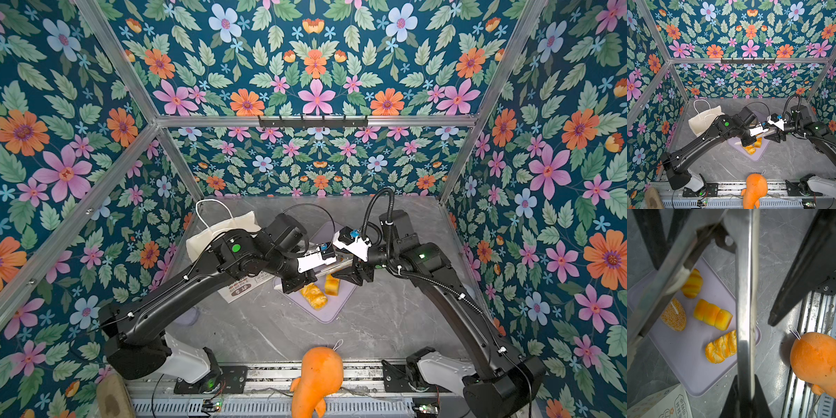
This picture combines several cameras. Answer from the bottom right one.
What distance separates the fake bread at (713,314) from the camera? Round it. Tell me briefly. Roughly 29 centimetres from the viewpoint.
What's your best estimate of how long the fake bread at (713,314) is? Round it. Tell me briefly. Around 9 centimetres long.
